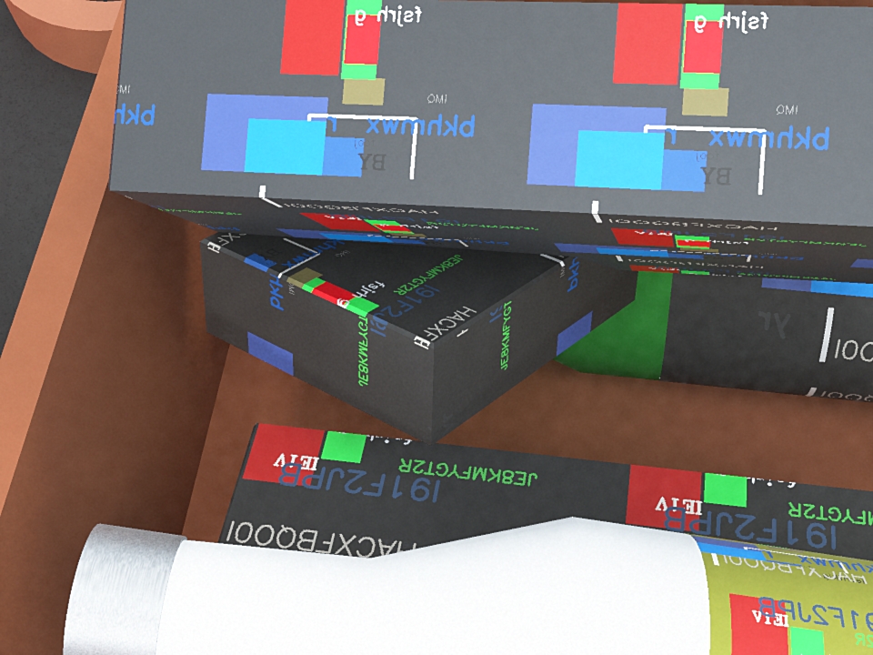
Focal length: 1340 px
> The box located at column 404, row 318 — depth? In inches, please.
11.5 in.
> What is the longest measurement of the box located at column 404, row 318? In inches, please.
3.4 in.
